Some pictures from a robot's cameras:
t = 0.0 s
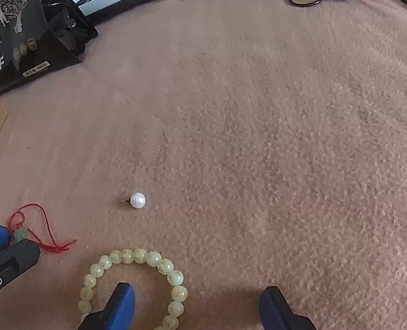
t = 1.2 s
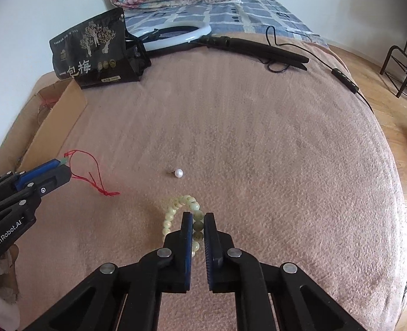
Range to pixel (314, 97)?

About 24.1 centimetres.

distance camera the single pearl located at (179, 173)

About 18.8 centimetres.

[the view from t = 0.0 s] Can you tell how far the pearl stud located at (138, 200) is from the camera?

About 14.9 centimetres.

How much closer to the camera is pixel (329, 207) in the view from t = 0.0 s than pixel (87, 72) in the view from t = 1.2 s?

15.8 centimetres.

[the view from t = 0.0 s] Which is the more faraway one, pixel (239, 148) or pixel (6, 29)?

Pixel (6, 29).

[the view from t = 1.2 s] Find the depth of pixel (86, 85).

About 31.1 centimetres.

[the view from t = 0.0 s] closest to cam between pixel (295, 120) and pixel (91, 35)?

Pixel (295, 120).

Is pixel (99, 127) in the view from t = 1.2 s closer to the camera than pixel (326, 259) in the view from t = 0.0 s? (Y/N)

N.

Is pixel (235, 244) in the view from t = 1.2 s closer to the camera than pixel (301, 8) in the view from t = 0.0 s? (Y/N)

Y.

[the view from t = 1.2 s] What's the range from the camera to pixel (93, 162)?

About 21.4 centimetres.

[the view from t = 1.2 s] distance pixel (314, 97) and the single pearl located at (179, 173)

About 24.4 centimetres.

